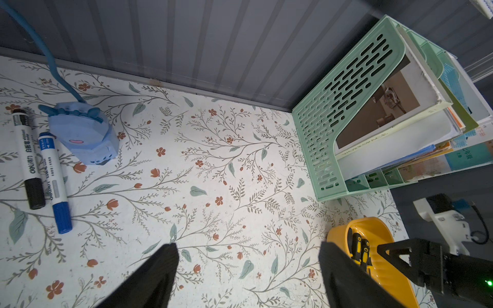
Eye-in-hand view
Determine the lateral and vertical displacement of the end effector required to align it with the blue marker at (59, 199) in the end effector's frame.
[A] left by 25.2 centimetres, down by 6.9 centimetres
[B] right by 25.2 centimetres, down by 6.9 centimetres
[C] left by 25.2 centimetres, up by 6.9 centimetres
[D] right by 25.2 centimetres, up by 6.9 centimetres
A
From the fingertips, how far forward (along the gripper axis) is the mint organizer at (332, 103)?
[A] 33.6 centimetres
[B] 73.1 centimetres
A
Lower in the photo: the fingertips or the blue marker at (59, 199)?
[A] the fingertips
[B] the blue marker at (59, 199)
A
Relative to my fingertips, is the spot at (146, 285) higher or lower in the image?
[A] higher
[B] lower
B
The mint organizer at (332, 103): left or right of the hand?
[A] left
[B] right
B
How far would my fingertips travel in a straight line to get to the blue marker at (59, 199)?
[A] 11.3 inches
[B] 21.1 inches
A
